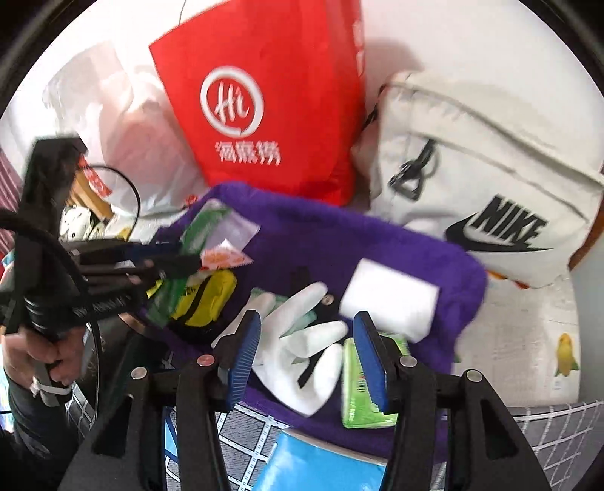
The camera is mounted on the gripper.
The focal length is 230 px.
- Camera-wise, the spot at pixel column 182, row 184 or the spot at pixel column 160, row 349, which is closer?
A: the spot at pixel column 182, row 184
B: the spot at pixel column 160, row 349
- B: the spot at pixel column 160, row 349
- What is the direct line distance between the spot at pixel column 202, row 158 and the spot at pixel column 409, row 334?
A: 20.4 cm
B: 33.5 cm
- B: 33.5 cm
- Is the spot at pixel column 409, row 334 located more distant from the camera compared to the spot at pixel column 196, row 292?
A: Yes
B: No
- B: No
